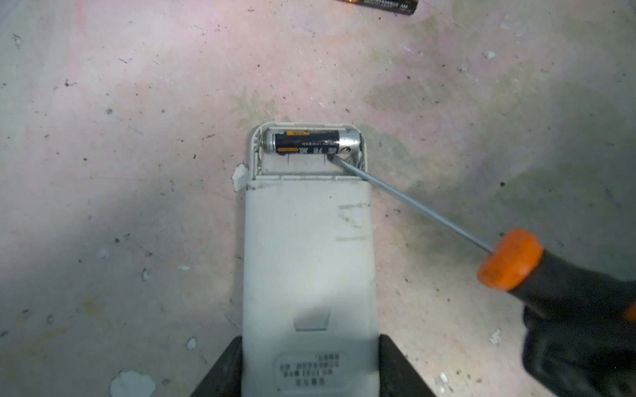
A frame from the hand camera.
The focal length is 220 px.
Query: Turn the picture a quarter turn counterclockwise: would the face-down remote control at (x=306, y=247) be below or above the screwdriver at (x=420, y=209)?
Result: below
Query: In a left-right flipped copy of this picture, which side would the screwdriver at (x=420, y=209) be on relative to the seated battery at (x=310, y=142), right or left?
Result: left
